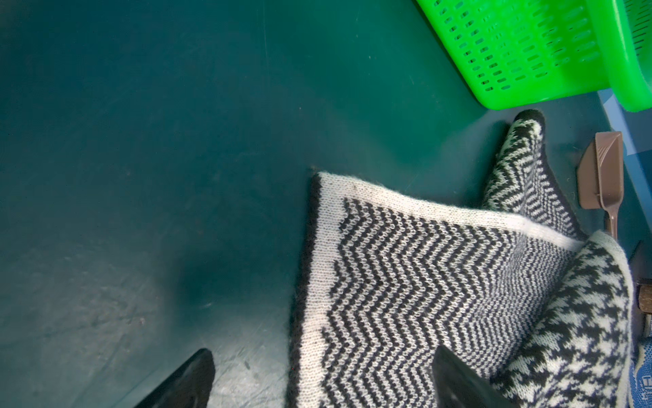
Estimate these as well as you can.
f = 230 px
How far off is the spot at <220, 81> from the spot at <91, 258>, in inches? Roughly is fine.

4 inches

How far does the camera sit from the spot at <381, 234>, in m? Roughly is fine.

0.16 meters

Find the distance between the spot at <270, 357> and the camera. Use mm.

133 millimeters

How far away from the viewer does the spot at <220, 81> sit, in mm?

123 millimeters

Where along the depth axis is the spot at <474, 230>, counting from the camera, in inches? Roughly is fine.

7 inches

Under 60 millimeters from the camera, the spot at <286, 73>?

no

